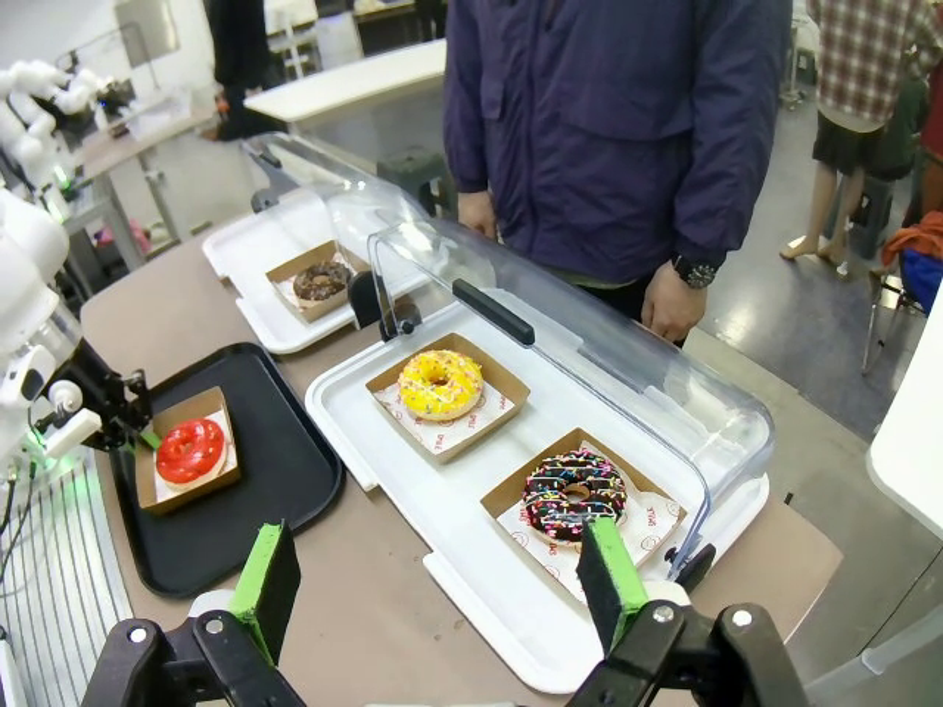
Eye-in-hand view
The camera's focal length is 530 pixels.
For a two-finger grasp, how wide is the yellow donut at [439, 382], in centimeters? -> I'd estimate 9.1cm.
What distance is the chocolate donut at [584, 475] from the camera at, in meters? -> 0.471m.
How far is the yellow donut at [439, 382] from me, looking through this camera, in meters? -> It's 0.600m away.
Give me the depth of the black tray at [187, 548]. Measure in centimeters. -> The depth is 49.8cm.
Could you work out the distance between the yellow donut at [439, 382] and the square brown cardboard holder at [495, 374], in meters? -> It's about 0.064m.
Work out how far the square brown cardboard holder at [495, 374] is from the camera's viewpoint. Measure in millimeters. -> Roughly 600mm.
